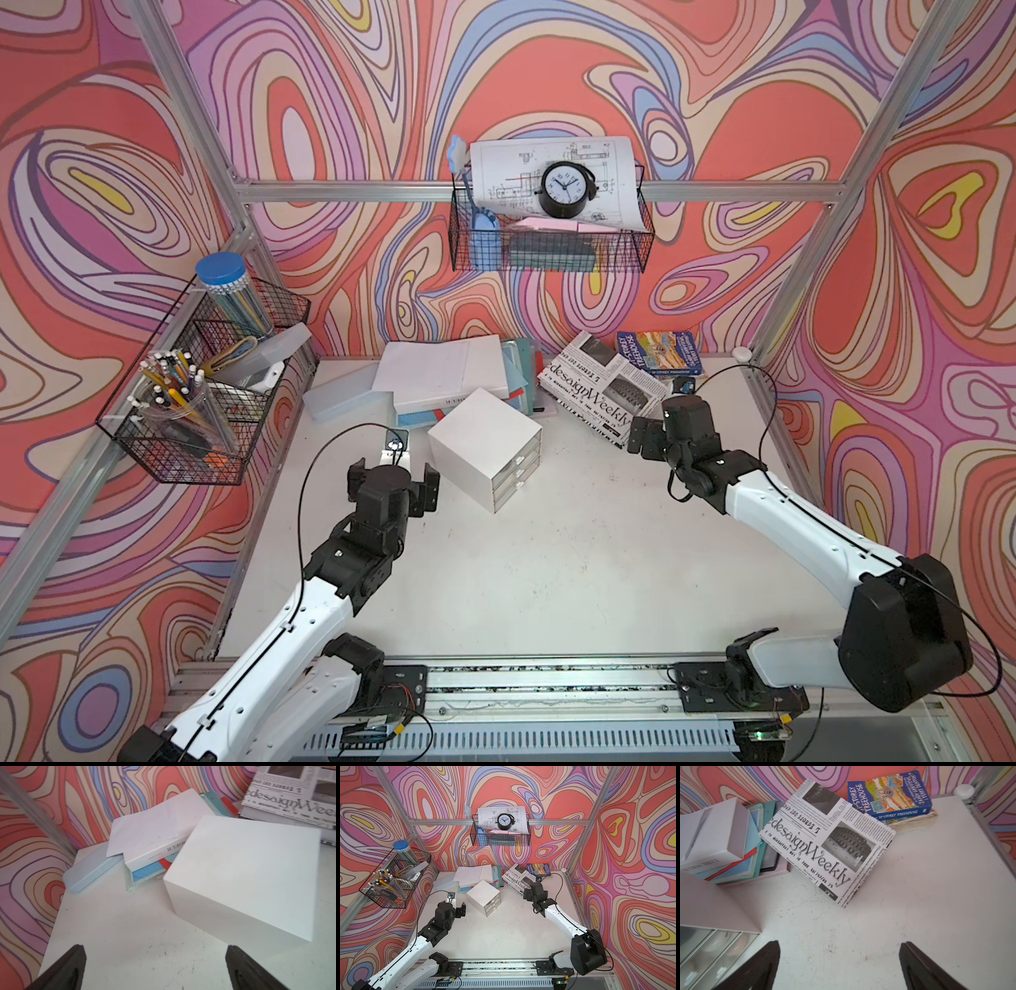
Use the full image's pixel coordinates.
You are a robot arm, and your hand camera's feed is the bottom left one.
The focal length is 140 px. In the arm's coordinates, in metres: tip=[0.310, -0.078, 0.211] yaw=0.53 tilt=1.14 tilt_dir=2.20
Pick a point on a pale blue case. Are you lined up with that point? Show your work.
Pale blue case: at (93, 870)
Spot straight below the gripper: (185, 975)
Offset right in the picture ≈ -0.249 m
Offset up in the picture ≈ 0.251 m
Picture right, in the arm's axes = (cos(yaw), sin(yaw)) = (cos(0.53), sin(0.53)) = (0.863, 0.506)
Picture up, in the arm's axes = (-sin(yaw), cos(yaw)) = (-0.506, 0.863)
Move = offset right × picture right + offset up × picture up = -0.249 × (0.863, 0.506) + 0.251 × (-0.506, 0.863) = (-0.342, 0.091) m
Goal = tip + move = (0.310, -0.078) + (-0.342, 0.091) = (-0.032, 0.013) m
Distance to move = √((-0.342)² + 0.091²) = 0.354 m
Lined up (within 0.02 m)? 0.354 ≥ 0.02, so no
